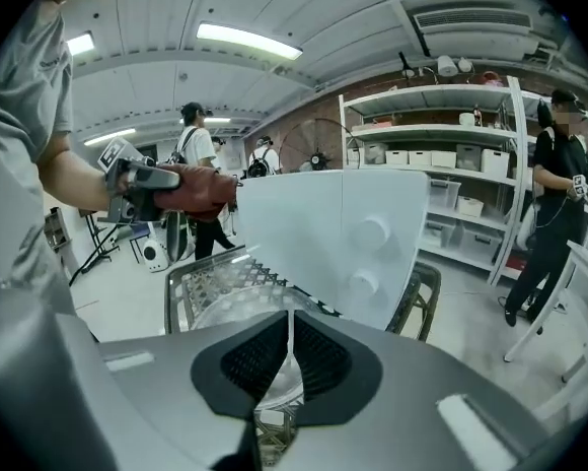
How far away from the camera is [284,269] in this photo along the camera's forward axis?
0.36 metres

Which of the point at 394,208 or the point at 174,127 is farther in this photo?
the point at 174,127

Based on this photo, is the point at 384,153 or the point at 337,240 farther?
the point at 384,153

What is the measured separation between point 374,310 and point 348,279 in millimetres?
61

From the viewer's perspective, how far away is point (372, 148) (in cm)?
158.4

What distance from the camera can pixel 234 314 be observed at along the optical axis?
285 millimetres

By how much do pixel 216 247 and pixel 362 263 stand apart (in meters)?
2.46

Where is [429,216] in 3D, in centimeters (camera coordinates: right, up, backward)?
(149.3, 20.7, -135.8)

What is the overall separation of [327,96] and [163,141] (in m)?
5.09

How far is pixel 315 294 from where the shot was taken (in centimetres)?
29.7

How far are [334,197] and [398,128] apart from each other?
1.85 metres

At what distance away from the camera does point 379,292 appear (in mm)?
186

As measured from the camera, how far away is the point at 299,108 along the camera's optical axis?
2857 millimetres

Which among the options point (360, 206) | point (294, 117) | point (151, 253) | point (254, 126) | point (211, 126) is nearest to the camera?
point (360, 206)

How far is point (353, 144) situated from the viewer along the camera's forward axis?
1971mm

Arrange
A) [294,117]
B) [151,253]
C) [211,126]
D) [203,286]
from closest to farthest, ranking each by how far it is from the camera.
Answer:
[203,286] → [151,253] → [294,117] → [211,126]

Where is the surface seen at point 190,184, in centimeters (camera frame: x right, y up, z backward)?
(-16.1, 8.0, -20.4)

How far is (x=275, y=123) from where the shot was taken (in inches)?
141.91

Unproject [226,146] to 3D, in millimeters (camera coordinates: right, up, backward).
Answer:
(-2413, 3184, -4776)

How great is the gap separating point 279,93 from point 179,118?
97.01 inches

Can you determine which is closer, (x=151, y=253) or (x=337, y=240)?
(x=337, y=240)

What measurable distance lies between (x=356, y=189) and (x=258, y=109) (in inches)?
197.44

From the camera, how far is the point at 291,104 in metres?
2.97
